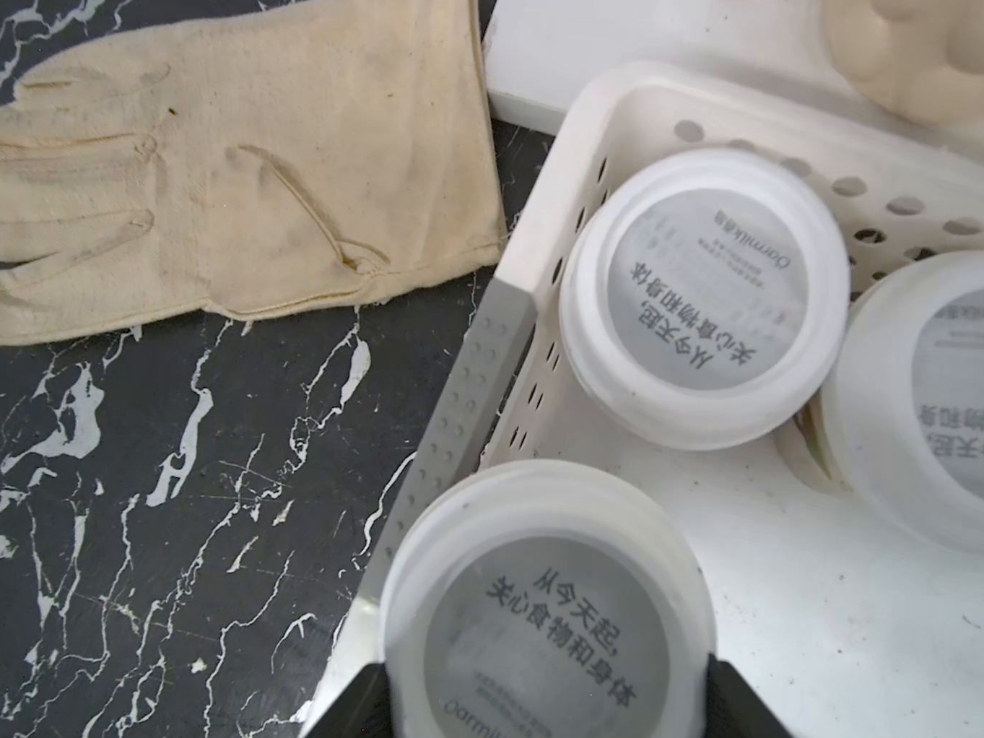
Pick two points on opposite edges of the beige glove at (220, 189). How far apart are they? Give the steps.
Actual size ≈ 13.8 cm
Opposite edges: (196, 21), (240, 319)
Size in pixels = √((240 − 196)² + (319 − 21)²) = 301 px
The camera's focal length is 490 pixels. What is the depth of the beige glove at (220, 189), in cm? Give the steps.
Distance = focal length × actual size / size in pixels = 490 × 13.8 / 301 = 22.5 cm
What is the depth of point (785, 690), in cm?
18.0
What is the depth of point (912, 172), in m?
0.12
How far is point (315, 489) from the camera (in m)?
0.21
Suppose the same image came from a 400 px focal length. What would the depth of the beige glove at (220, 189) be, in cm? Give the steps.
Distance = focal length × actual size / size in pixels = 400 × 13.8 / 301 = 18.3 cm
